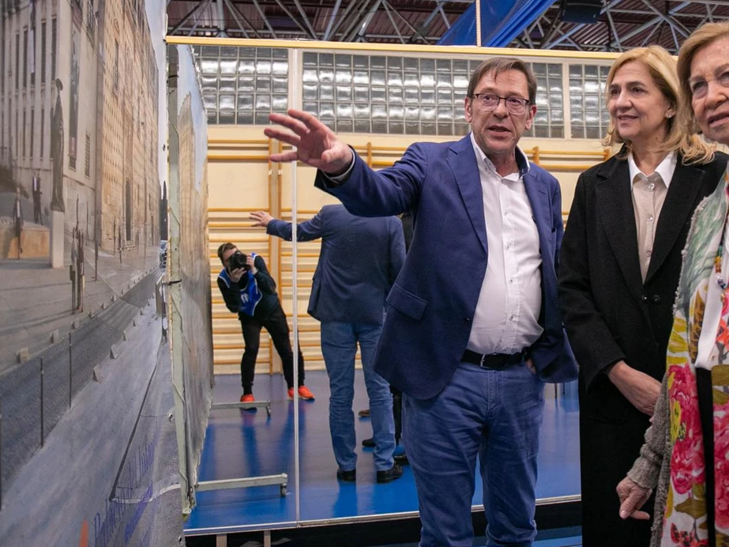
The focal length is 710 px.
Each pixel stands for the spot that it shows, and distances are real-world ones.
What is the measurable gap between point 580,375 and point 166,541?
4.55 feet

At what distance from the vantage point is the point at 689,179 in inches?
62.9

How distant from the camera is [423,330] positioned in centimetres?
180

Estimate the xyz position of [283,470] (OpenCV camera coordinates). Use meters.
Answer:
(-0.41, 1.02, 3.79)

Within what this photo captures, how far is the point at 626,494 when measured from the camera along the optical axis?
1438 millimetres

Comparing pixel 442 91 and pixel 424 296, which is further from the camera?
pixel 442 91

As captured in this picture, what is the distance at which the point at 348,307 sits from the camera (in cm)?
369

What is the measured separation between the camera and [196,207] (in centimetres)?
333

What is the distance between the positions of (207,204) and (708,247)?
10.6ft

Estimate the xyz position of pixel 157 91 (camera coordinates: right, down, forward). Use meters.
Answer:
(-0.60, -0.53, 2.10)

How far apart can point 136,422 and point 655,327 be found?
1.14 metres

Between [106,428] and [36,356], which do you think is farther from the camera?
[106,428]

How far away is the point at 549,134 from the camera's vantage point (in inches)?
219

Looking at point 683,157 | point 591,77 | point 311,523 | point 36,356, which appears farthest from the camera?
point 591,77

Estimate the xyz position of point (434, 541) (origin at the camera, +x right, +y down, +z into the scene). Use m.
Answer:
(0.18, 0.66, 1.79)

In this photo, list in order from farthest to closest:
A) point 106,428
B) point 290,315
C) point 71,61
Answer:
1. point 290,315
2. point 106,428
3. point 71,61

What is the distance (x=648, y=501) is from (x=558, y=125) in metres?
4.08

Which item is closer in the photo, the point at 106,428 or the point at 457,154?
the point at 106,428

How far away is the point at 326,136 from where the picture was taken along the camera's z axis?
59.3 inches

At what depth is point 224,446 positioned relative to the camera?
14.3ft

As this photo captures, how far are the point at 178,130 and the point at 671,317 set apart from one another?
1.94 meters

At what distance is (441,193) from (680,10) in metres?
11.0

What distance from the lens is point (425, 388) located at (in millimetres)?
1767
